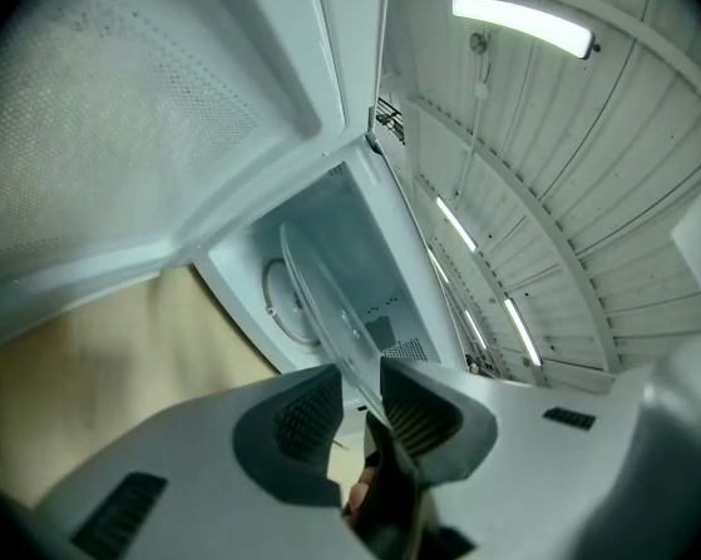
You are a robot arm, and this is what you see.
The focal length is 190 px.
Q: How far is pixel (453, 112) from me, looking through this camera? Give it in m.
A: 1.878 meters
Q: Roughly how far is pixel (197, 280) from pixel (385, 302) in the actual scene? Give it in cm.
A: 39.2 centimeters
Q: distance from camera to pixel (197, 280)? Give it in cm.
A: 21.0 centimeters
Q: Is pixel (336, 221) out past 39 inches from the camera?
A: no
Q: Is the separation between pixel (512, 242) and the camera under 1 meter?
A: no
